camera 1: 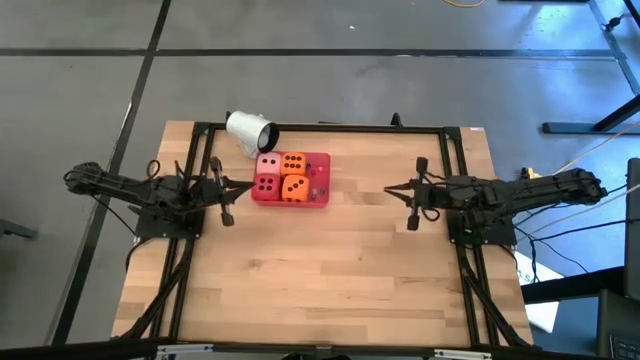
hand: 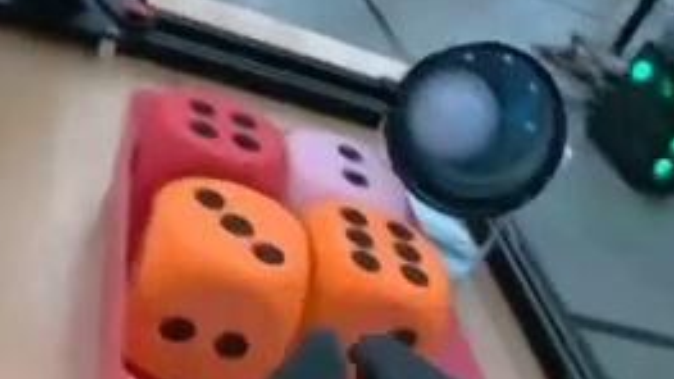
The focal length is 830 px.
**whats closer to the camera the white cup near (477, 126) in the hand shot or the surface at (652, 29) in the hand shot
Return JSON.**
{"result": "white cup near (477, 126) in the hand shot"}

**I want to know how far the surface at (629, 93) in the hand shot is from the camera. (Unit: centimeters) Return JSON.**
{"result_cm": 361.6}

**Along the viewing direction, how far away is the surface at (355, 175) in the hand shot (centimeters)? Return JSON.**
{"result_cm": 50.7}

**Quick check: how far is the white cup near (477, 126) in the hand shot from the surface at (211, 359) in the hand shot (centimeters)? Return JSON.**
{"result_cm": 23.7}

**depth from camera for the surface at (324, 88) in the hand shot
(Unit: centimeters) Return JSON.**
{"result_cm": 75.9}

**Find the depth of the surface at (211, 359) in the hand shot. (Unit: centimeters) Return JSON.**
{"result_cm": 37.0}

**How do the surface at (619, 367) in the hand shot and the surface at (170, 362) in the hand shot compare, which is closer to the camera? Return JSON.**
{"result": "surface at (170, 362) in the hand shot"}

